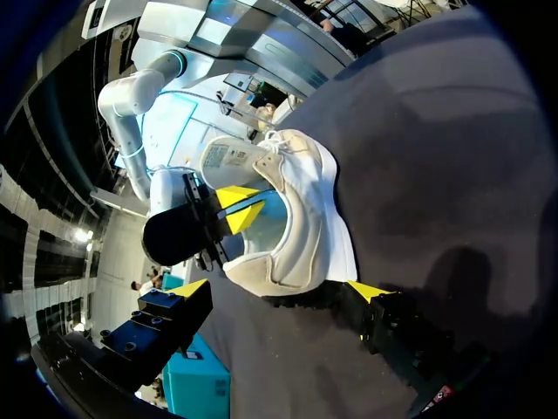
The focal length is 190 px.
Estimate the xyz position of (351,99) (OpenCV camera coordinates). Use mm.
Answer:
(128, -195, 255)

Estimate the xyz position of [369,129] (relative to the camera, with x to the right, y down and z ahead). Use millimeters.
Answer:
(125, -114, 210)

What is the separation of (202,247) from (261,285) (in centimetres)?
12.8

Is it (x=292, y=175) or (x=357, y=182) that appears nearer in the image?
(x=292, y=175)

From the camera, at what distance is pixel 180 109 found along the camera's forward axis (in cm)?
163.6

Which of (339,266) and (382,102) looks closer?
(339,266)

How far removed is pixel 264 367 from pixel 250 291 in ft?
0.654

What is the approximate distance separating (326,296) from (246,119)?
3080 mm

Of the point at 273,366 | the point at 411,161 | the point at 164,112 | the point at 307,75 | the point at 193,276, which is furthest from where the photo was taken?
the point at 164,112

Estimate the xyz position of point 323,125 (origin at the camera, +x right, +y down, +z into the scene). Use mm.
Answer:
(85, -161, 302)

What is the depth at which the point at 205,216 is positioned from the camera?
0.227 m

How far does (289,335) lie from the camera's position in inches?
8.38

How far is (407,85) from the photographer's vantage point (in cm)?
16.0

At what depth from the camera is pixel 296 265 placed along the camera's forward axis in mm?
150

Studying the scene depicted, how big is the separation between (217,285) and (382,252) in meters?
0.463

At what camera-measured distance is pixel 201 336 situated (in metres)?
0.492

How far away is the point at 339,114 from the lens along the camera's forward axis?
0.272 meters

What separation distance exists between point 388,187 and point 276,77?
0.726m

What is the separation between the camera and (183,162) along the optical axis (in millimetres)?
3182

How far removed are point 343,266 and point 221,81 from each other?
3295 millimetres

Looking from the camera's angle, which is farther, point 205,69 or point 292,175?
point 205,69

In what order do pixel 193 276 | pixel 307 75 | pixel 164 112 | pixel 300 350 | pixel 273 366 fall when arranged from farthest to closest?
pixel 164 112
pixel 193 276
pixel 307 75
pixel 273 366
pixel 300 350

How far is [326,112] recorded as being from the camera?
307mm
